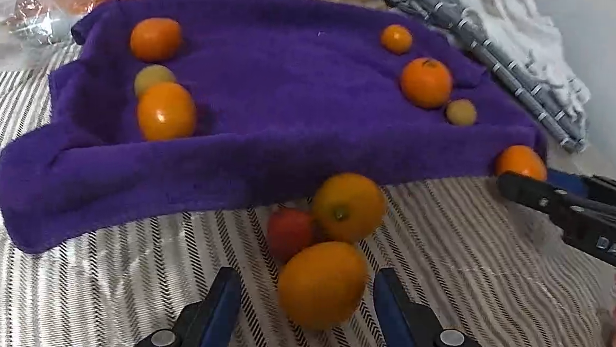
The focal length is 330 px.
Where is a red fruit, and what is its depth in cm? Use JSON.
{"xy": [290, 232], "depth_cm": 13.1}
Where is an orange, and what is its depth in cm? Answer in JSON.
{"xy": [322, 284], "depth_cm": 11.1}
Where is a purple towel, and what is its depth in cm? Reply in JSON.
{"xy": [281, 89], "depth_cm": 22.1}
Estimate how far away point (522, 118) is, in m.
0.231
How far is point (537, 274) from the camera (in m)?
0.170
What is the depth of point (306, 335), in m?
0.123
